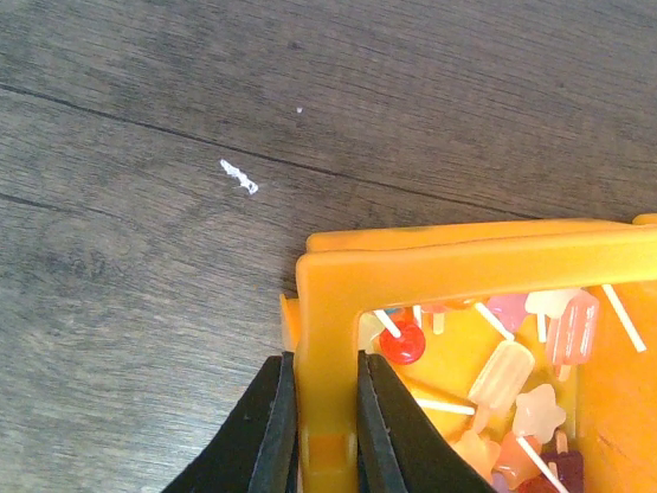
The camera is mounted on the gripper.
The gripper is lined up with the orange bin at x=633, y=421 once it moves 3.9 inches right and 2.0 inches down.
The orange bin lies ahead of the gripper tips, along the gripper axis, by 1.3 inches.
